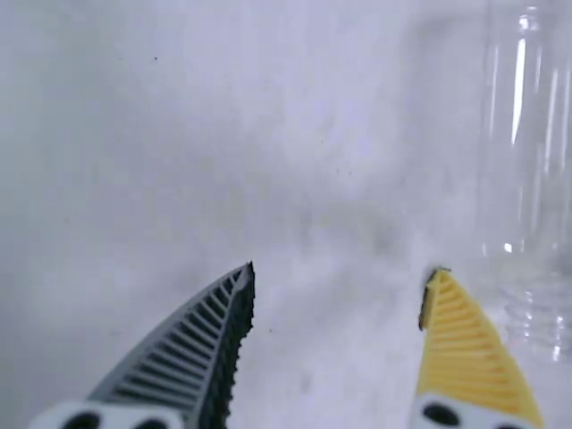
Prompt: So how far away from us is the point at (44, 261) in this picture? No need to be exact. Don't use digits.
Response: fifteen centimetres

Prompt: What's the distance from my viewpoint to the point at (500, 189)? No need to be exact. Don't use digits.
Response: fifteen centimetres

Prompt: What's the camera's distance to the point at (375, 245)? No need to be exact. Don't use digits.
Response: fifteen centimetres

Prompt: Can you measure the point at (500, 189) to the point at (375, 245)? No need to be exact. Don't use digits.
Response: five centimetres

Prompt: How far from the camera would you say the point at (475, 278) is? No need to be exact. Don't use digits.
Response: fifteen centimetres

Prompt: In this photo, does the point at (544, 94) lie less than 23 centimetres from the point the shot was taken from?
Response: yes

Prompt: Q: distance between the point at (44, 261) and the point at (475, 278)? No need to be exact. Don't use digits.
Response: sixteen centimetres

